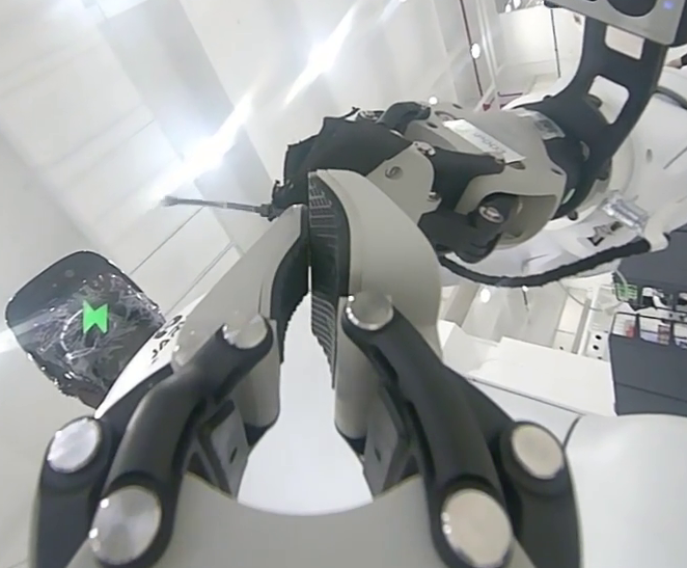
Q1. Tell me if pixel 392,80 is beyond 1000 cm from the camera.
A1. nope

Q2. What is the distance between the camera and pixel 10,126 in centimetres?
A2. 421 cm

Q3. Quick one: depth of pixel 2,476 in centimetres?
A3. 487 cm

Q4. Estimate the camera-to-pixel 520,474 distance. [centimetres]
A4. 7 cm

